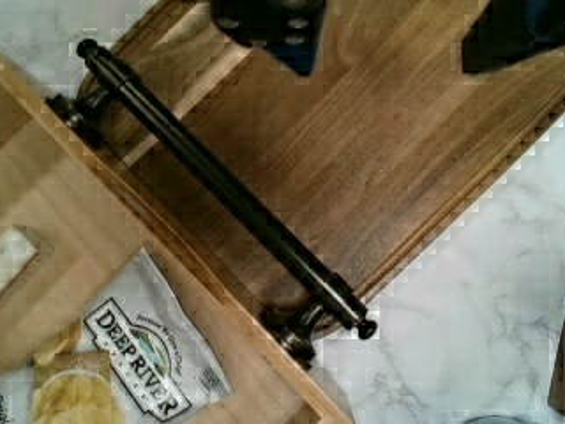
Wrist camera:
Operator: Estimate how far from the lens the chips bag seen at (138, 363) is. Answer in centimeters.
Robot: 40.5cm.
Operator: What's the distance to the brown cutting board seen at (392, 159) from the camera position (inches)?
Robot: 17.9in.
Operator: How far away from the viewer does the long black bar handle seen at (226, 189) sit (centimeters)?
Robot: 39.0cm.
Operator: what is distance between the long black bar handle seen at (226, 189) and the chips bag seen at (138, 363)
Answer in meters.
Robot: 0.144m.
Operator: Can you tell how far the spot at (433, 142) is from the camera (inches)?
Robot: 17.9in.
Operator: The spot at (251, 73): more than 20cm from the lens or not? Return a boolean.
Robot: True
